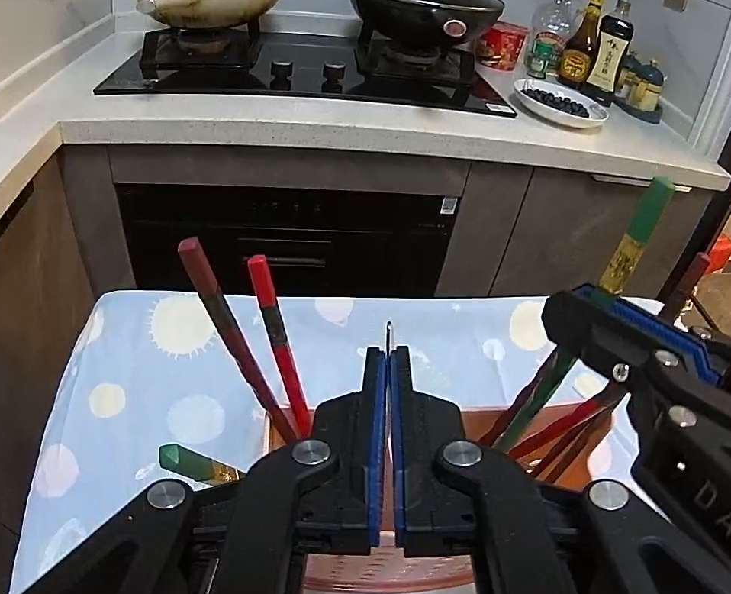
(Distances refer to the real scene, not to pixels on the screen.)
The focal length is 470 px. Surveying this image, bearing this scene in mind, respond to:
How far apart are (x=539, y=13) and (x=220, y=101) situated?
92.1 cm

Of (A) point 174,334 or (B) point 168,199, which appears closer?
(A) point 174,334

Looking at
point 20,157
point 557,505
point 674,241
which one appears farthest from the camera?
point 674,241

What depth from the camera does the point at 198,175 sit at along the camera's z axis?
2.285 ft

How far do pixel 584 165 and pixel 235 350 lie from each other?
0.76 metres

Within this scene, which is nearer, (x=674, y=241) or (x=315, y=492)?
(x=315, y=492)

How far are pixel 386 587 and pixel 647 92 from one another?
1.16 m

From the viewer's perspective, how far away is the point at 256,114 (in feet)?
2.13

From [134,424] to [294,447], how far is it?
1.044 ft

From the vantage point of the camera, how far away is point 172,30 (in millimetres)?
749

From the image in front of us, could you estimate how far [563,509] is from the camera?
0.07 m

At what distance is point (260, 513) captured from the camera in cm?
6.9

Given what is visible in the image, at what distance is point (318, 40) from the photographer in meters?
0.98

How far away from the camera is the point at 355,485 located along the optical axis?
0.261ft

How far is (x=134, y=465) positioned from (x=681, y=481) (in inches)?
13.90

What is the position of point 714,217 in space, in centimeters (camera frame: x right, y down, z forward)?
(85.1, -16.6, 90.4)

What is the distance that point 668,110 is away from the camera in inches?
37.33

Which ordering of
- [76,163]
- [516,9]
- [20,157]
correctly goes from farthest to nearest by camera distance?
[516,9], [76,163], [20,157]

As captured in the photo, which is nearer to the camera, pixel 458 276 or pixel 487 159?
pixel 487 159

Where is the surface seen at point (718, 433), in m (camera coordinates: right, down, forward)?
(0.073, 0.031, 0.075)

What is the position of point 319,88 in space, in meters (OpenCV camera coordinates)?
(-0.082, -0.354, 0.744)

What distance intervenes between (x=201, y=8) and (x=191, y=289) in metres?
0.52

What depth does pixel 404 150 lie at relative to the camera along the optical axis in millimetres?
695
